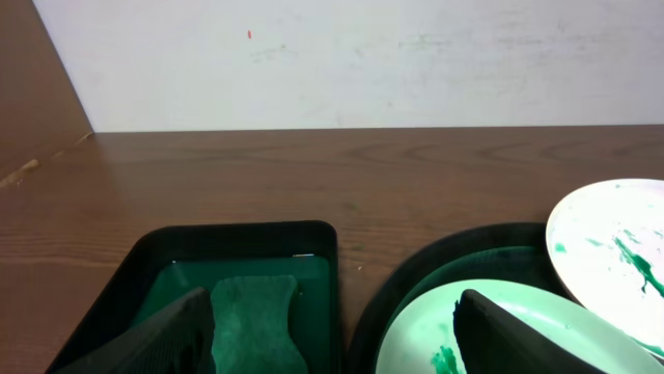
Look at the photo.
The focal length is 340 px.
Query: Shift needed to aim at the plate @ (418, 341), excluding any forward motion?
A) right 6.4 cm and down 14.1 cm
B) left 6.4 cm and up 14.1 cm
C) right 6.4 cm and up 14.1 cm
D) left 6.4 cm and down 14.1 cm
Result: A)
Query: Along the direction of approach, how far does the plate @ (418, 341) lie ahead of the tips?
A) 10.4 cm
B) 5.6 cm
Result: A)
